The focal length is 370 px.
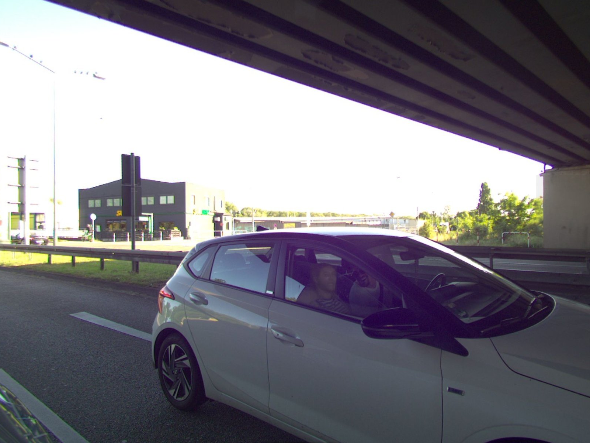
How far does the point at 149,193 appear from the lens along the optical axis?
1950 inches

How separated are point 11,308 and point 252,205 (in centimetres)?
7144

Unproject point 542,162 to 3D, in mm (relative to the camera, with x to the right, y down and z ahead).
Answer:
(13850, -3211, 20314)

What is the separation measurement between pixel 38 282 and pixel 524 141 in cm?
1867

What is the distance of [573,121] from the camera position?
12820 millimetres

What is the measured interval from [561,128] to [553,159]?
6463 mm

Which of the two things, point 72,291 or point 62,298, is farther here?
point 72,291

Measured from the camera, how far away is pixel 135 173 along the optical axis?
11.3 meters

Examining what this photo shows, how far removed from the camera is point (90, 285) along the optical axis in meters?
9.74

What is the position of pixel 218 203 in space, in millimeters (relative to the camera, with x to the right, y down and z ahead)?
(-11793, -2632, 57283)

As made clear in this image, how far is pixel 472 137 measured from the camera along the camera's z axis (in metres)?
14.7

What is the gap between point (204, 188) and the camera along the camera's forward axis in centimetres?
5220

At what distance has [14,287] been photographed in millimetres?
9769

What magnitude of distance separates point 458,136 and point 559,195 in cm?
1057

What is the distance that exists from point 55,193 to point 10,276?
8229 millimetres

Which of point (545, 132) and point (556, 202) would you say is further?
point (556, 202)

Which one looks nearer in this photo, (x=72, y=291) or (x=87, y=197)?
(x=72, y=291)

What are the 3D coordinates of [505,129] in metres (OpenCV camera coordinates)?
(7.92, -3.36, 13.66)

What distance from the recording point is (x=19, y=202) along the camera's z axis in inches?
834

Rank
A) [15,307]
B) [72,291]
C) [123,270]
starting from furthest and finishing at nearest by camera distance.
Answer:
[123,270] > [72,291] > [15,307]

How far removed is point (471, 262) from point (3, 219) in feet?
108

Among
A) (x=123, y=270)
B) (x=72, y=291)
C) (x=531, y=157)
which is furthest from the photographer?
(x=531, y=157)

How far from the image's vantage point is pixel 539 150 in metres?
17.5
